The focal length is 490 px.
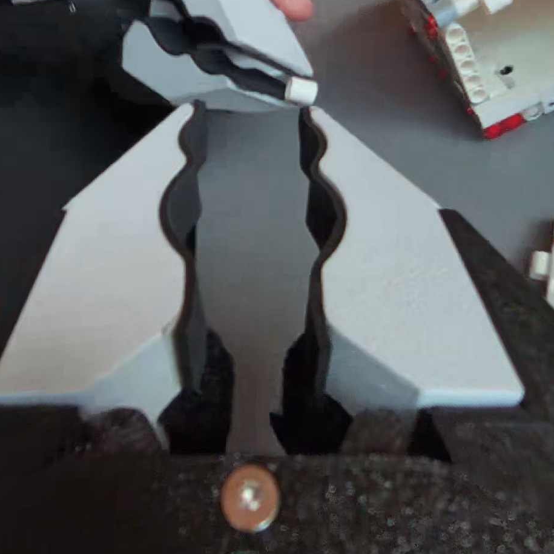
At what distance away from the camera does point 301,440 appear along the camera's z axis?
8.01 inches

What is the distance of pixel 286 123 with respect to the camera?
10.91 inches

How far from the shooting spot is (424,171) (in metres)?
0.219

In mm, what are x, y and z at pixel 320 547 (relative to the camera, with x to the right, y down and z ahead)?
(4, 24, 54)

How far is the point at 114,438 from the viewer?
63 mm

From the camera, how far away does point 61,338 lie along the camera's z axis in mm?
73

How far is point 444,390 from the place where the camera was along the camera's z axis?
0.228 ft

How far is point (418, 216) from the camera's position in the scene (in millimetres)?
93

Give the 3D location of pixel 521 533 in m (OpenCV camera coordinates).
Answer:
(0.023, 0.023, 0.055)

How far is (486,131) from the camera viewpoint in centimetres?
20.3

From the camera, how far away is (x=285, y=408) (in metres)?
0.212
